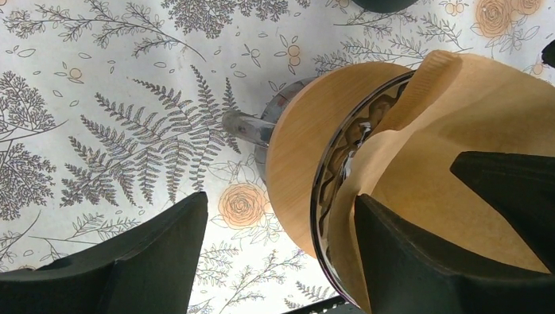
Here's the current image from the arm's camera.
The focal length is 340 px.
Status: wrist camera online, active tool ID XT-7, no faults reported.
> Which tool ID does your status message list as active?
XT-7
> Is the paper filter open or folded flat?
Open
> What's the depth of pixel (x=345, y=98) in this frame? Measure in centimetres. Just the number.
18.0
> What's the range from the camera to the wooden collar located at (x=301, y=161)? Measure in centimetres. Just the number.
18.2
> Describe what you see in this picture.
Your dark gripper fingers are around a brown paper filter at the top of a coffee maker with a wooden collar, on a white cloth printed with ferns, leaves and flowers.
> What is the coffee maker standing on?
It is standing on a white surface patterned with plants.
